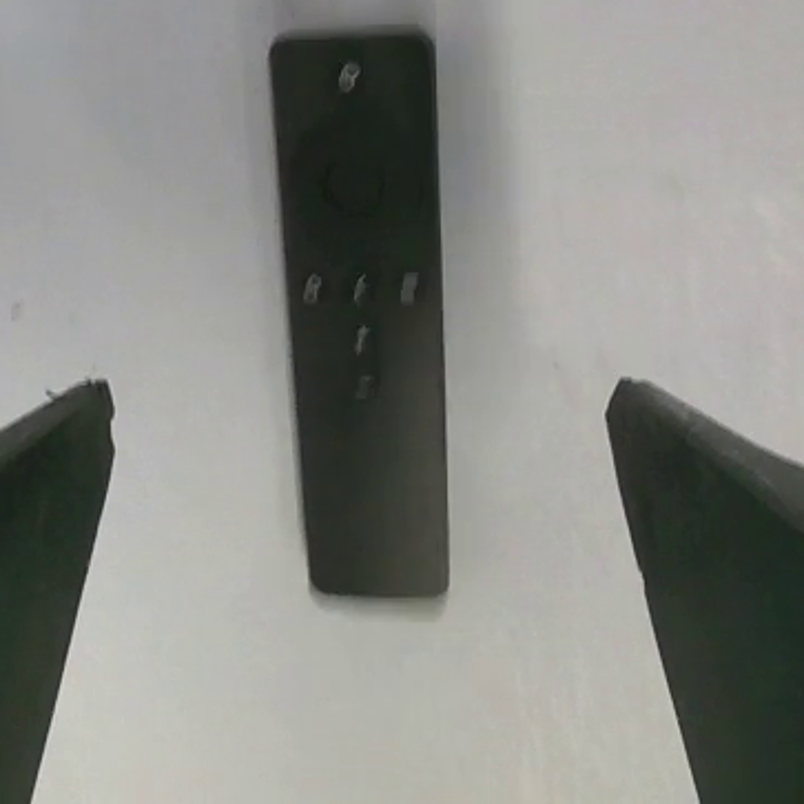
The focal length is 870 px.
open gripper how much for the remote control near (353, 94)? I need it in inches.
1.5 inches
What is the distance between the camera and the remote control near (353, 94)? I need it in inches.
7.9 inches
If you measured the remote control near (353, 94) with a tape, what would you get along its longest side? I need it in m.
0.147 meters
